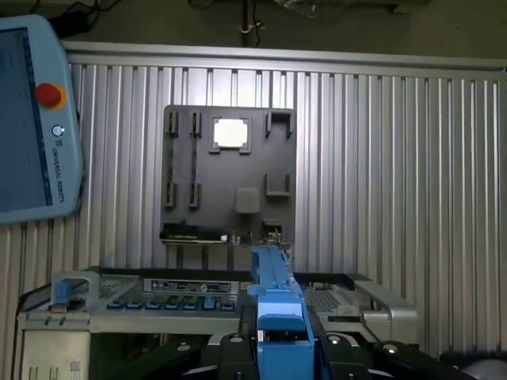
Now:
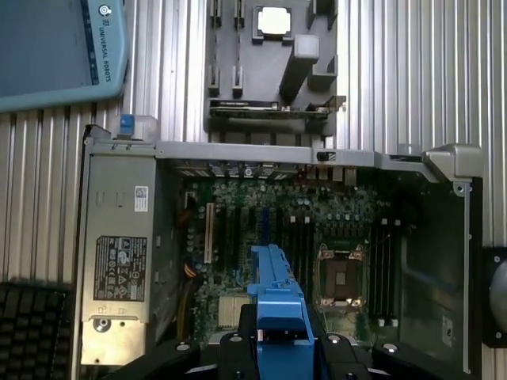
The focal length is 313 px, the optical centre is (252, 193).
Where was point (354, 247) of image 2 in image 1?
hidden
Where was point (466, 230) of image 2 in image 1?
out of view
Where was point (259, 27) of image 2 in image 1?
[215, 139]
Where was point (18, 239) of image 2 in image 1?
out of view
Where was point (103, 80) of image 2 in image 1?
[56, 201]
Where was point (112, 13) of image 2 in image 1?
[65, 133]
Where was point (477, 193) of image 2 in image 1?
hidden
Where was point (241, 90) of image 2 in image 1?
[196, 207]
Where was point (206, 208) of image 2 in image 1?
hidden
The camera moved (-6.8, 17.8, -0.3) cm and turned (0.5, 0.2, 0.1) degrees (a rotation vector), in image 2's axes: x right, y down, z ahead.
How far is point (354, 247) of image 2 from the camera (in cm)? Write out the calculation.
Match in image 1: hidden, so can't triangulate
Estimated depth ≈ 46.9 cm
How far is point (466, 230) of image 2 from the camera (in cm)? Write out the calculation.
Match in image 1: out of view, so can't triangulate
Estimated depth ≈ 32.4 cm
